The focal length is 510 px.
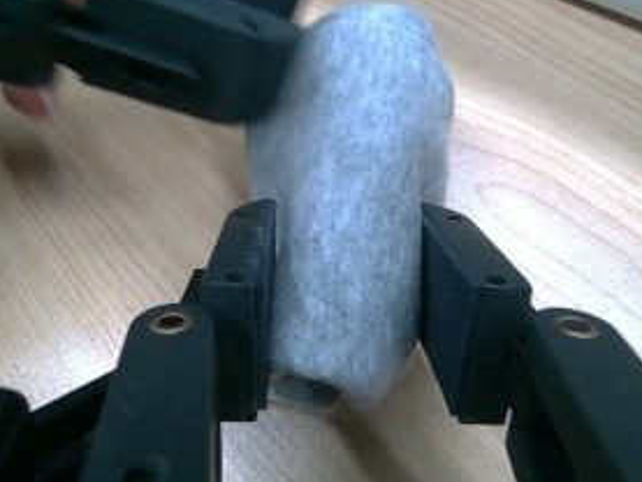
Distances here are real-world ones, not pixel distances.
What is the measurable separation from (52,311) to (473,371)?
0.110 metres

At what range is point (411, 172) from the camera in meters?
0.084

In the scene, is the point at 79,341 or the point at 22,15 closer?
the point at 22,15

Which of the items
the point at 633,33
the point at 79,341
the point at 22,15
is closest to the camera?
the point at 22,15

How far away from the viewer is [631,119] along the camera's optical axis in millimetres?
136

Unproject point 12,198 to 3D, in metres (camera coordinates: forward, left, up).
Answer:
(0.151, 0.095, 0.013)

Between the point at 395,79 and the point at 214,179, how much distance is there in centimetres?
7.3

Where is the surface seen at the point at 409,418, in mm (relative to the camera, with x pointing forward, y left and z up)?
(110, -19, -38)

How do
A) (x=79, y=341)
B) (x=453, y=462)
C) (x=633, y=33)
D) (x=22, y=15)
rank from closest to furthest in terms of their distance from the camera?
(x=22, y=15), (x=453, y=462), (x=79, y=341), (x=633, y=33)

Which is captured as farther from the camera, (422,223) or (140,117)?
(140,117)

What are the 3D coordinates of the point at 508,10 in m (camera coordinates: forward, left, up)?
(0.160, -0.060, 0.073)

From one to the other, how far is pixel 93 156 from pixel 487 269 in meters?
0.129

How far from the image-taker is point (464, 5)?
16.3 cm

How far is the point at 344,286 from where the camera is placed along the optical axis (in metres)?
0.076

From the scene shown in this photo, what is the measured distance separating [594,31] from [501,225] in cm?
7.4

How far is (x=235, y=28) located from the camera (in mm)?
85

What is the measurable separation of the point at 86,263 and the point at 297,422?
73 millimetres

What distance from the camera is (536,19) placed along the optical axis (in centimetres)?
15.7

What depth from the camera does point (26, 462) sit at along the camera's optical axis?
0.179ft

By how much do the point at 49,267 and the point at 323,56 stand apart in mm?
100

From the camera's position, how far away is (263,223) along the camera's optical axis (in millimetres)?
82

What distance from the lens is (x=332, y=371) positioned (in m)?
0.074

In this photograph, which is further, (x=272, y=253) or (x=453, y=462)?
(x=453, y=462)
